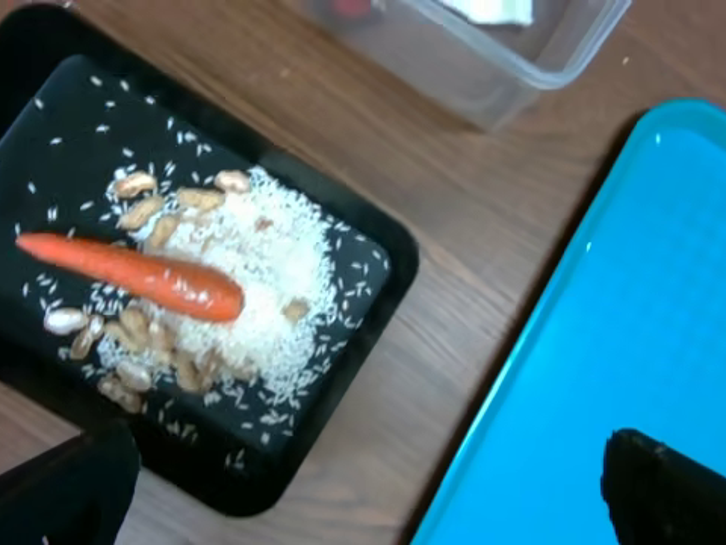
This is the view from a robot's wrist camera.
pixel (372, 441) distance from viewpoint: 31.0 cm
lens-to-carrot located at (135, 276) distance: 28.6 cm
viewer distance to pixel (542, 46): 34.4 cm
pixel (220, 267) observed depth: 30.2 cm
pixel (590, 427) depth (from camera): 32.2 cm
